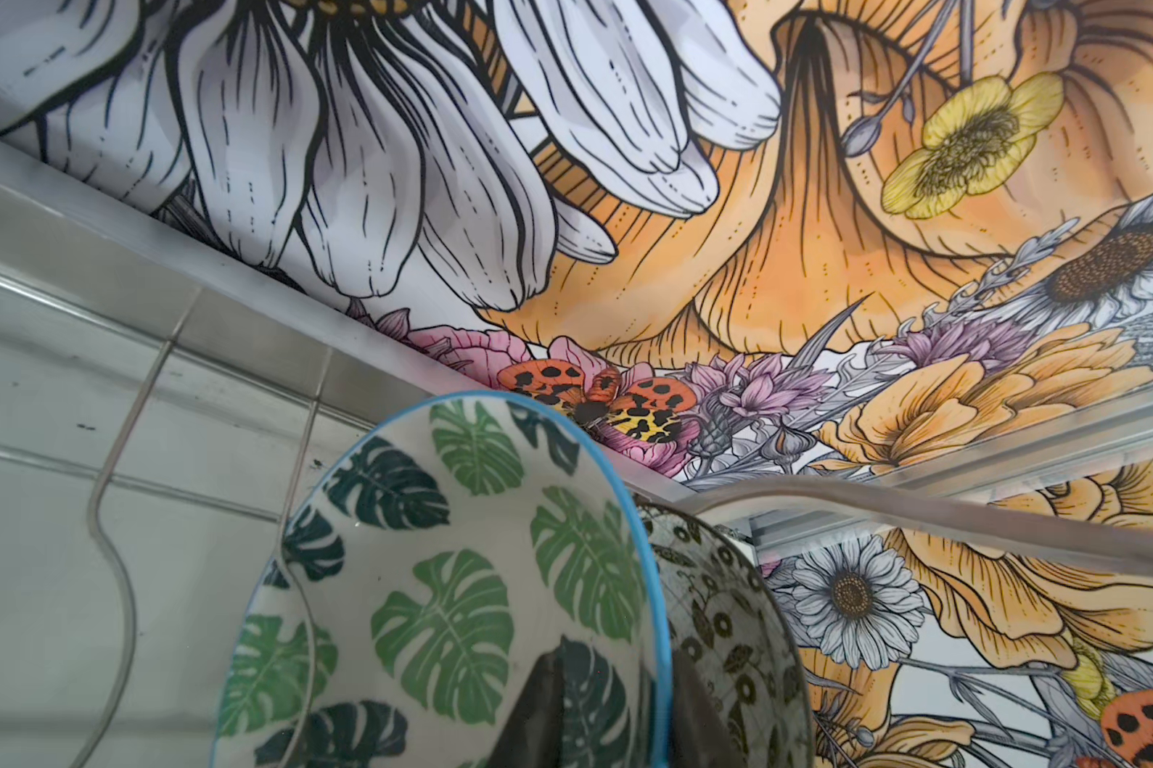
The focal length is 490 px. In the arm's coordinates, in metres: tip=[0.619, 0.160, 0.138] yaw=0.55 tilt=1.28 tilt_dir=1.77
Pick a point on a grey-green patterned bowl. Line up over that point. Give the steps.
Grey-green patterned bowl: at (467, 549)
Going straight down, the gripper lands at: (386, 720)
Offset right in the image ≈ 0.001 m
Offset up in the image ≈ 0.039 m
Image right, in the arm's axes = (cos(yaw), sin(yaw)) = (cos(0.55), sin(0.55)) = (0.853, 0.523)
Image up, in the arm's axes = (-sin(yaw), cos(yaw)) = (-0.523, 0.853)
Move = offset right × image right + offset up × image up = 0.001 × (0.853, 0.523) + 0.039 × (-0.523, 0.853) = (-0.020, 0.034) m
Goal = tip + move = (0.619, 0.160) + (-0.020, 0.034) = (0.599, 0.194) m
Distance to move = √((-0.020)² + 0.034²) = 0.039 m
Lined up to begin with (within 0.02 m)? 0.039 ≥ 0.02, so no
